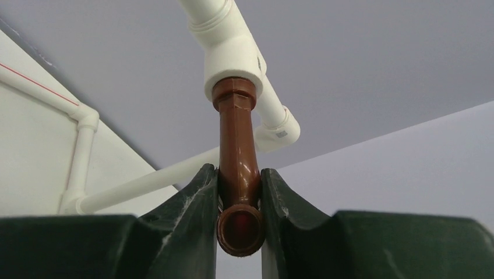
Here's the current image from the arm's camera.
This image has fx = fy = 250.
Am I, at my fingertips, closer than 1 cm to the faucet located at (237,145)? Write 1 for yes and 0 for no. 0
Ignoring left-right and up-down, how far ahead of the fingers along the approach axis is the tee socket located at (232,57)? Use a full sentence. In the pointing direction, the distance still to close between the jaws and the tee socket located at (232,57) is 5.0 cm.
